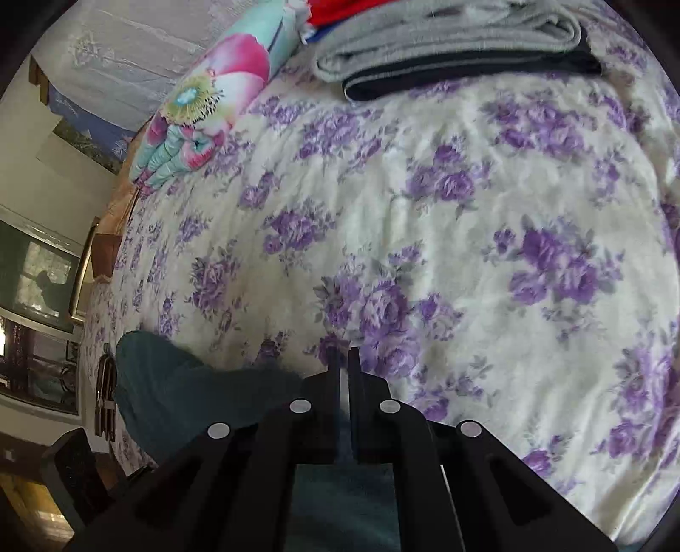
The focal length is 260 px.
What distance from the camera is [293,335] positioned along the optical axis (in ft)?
0.49

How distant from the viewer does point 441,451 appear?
0.06 meters

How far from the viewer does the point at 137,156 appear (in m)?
0.34

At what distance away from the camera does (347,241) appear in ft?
0.48

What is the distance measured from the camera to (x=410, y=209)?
13.0cm

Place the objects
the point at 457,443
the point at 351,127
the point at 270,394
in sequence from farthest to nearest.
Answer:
the point at 351,127 > the point at 270,394 > the point at 457,443

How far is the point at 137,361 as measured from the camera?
7.72 inches

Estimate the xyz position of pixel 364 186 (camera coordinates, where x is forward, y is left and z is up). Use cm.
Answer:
(15.2, -1.4, 6.3)

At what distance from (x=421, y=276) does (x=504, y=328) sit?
0.147ft

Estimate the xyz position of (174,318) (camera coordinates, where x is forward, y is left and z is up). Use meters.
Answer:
(0.219, 0.165, -0.029)

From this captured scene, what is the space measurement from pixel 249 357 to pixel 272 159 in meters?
0.17

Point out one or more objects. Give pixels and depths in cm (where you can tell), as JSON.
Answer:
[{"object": "window", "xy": [38, 276]}, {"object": "flowered pillow", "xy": [204, 106], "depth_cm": 22.6}]

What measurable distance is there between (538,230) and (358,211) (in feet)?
0.33

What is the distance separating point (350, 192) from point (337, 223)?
0.02 m

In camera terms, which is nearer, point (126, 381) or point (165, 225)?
point (126, 381)

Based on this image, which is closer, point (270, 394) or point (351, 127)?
point (270, 394)

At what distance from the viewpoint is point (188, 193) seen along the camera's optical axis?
0.972 ft

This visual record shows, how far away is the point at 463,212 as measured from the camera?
114 millimetres
